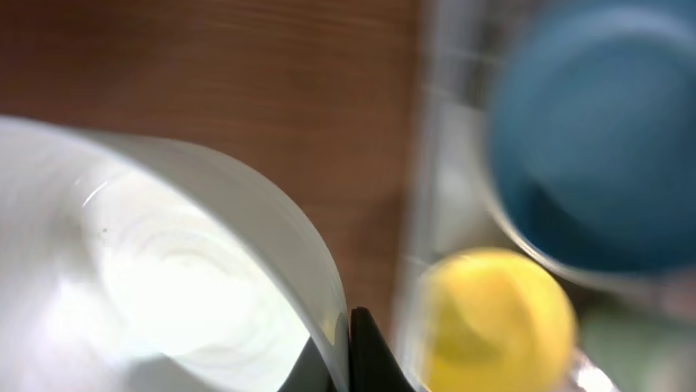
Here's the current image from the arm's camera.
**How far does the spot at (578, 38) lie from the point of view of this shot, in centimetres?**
25.3 cm, roughly.

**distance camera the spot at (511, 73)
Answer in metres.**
Its depth is about 0.267 m.

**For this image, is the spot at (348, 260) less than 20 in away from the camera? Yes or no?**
Yes.

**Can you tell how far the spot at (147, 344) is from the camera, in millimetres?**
Around 141 mm.

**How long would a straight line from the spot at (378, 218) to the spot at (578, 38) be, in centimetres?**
That's roughly 19.6 cm.

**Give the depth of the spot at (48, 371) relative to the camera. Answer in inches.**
5.0 in, roughly.

